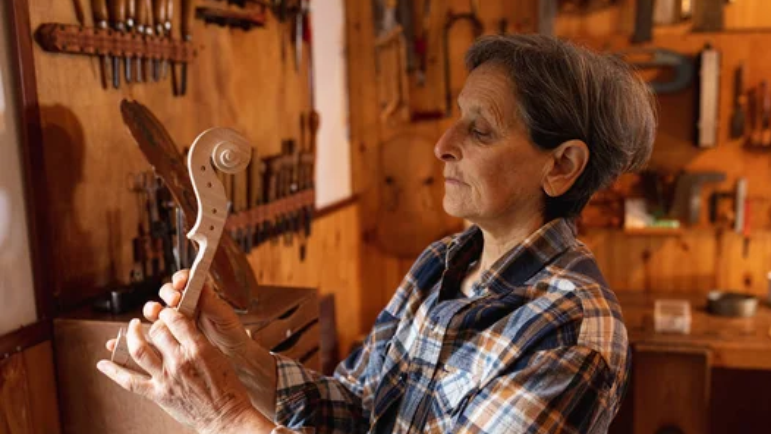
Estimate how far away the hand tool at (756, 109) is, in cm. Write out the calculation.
Opposite edges: (755, 85), (753, 145)
Actual size across the view ≈ 22.9 cm
Apparent size = sqrt((755 - 753)^2 + (145 - 85)^2) = 60 px
Focal length ≈ 830 px
Distance = focal length * actual size / apparent size = 830 * 22.9 / 60 = 316.8 cm
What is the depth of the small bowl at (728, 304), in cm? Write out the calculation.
Opposite edges: (705, 303), (757, 306)
Actual size across the view ≈ 18.4 cm
Apparent size = sqrt((757 - 705)^2 + (306 - 303)^2) = 52 px
Distance = focal length * actual size / apparent size = 830 * 18.4 / 52 = 293.7 cm
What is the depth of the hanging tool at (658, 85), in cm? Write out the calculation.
Opposite edges: (623, 60), (694, 57)
Actual size across the view ≈ 27.1 cm
Apparent size = sqrt((694 - 623)^2 + (60 - 57)^2) = 71 px
Distance = focal length * actual size / apparent size = 830 * 27.1 / 71 = 316.8 cm
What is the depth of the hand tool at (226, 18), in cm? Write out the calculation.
Opposite edges: (195, 14), (265, 23)
Actual size across the view ≈ 19.3 cm
Apparent size = sqrt((265 - 195)^2 + (23 - 14)^2) = 71 px
Distance = focal length * actual size / apparent size = 830 * 19.3 / 71 = 225.6 cm
